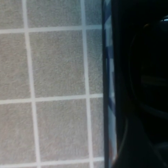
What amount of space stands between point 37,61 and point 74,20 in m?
0.038

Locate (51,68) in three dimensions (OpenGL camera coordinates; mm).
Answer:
(-23, 11, -150)

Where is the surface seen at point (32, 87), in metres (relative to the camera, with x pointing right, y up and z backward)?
(-0.036, -0.002, -0.152)

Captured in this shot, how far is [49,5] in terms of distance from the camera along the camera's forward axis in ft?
0.477

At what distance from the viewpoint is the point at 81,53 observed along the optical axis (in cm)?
14.9

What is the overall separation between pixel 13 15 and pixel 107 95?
8.5cm

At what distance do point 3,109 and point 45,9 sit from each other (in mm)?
76

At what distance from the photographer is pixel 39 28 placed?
0.147 metres

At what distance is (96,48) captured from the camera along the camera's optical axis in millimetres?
149

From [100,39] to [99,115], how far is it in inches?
2.18

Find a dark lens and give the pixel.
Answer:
(164, 63)

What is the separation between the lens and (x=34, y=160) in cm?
15.8

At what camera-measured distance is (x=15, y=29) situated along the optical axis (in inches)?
5.78

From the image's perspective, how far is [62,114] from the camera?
0.154 m

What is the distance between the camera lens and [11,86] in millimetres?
151
